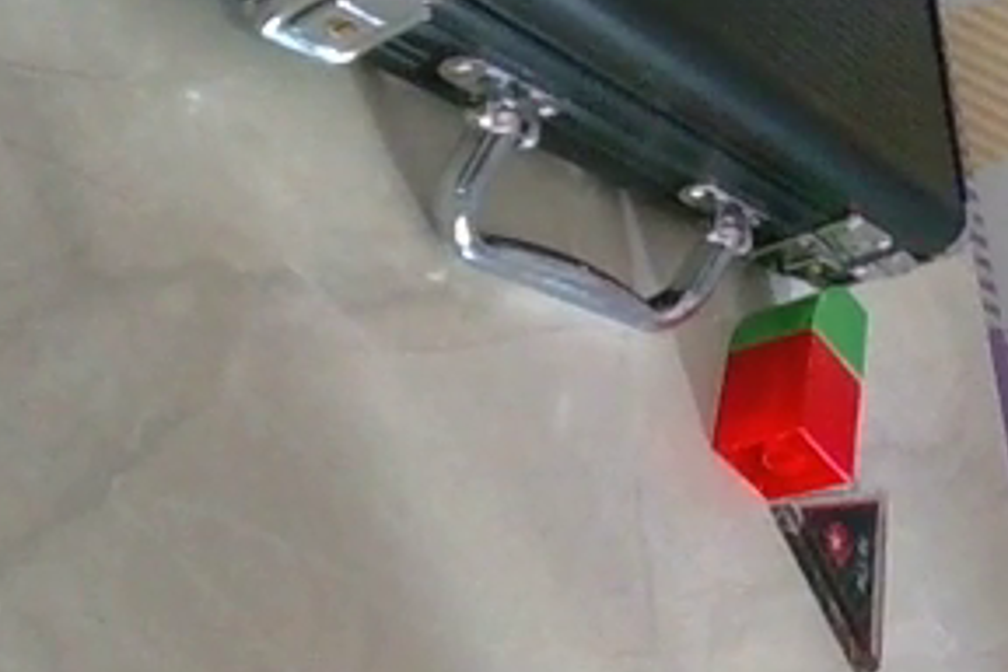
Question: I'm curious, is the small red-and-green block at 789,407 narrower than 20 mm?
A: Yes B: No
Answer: B

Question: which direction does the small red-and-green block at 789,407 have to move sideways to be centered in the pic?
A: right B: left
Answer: B

